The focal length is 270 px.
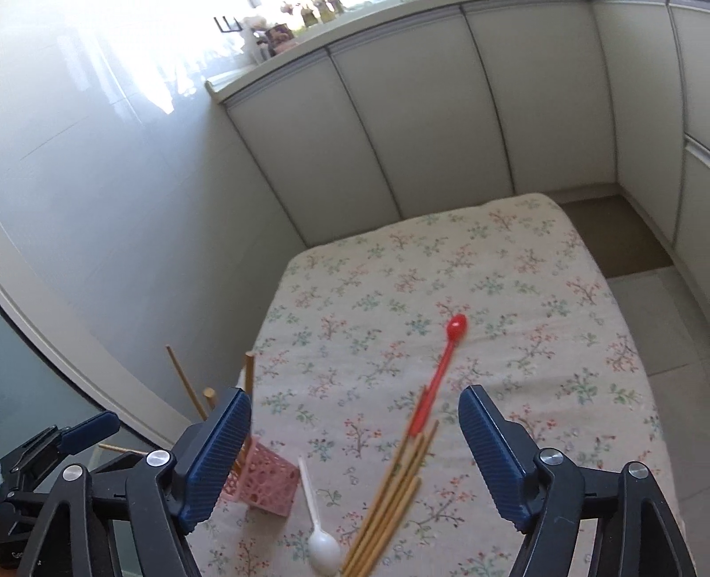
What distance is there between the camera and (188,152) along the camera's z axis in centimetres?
70.2

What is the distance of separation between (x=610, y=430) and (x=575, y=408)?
0.047 meters

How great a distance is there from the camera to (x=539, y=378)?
28.3 cm

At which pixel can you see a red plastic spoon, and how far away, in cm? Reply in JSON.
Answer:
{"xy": [439, 368], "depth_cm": 34.8}

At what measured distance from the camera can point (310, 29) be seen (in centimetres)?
91.1

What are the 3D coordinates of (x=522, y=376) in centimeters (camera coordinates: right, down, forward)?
(17.9, 8.4, 29.5)

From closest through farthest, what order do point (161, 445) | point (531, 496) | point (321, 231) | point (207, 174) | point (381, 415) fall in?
point (531, 496) < point (381, 415) < point (161, 445) < point (207, 174) < point (321, 231)

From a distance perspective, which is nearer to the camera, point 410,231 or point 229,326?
point 410,231

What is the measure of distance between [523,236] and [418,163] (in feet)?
1.923

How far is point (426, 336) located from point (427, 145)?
0.716 meters

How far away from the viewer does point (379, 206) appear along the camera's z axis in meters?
1.048

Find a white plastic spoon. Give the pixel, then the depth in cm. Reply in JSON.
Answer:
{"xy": [321, 548], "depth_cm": 22.9}

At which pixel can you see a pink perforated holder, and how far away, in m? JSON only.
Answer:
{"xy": [266, 486], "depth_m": 0.270}

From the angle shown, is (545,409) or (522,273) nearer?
(545,409)

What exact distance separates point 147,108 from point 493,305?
2.900 feet

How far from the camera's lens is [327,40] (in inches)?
26.04

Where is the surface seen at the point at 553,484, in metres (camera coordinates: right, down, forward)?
(0.050, 0.047, 0.057)

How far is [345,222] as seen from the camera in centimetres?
111.5

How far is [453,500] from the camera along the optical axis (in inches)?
9.38

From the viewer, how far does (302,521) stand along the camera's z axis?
261 millimetres
